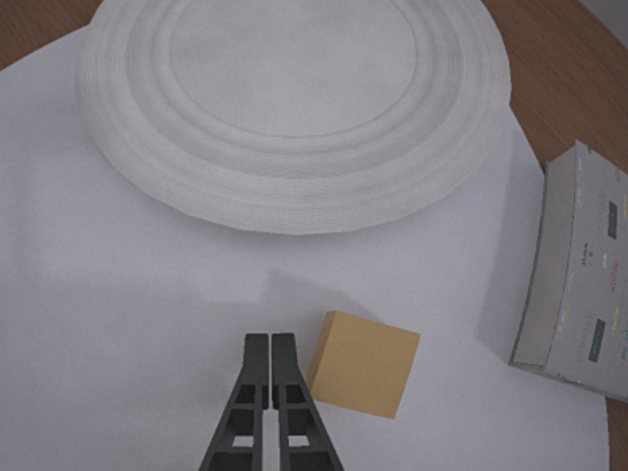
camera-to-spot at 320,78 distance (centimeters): 18.3
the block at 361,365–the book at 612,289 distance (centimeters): 14.1
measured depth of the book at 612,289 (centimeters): 14.0
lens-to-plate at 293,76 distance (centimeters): 18.2
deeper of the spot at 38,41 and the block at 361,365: spot at 38,41
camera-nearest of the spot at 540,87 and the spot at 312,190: spot at 312,190
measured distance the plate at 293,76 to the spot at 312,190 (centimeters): 7.3
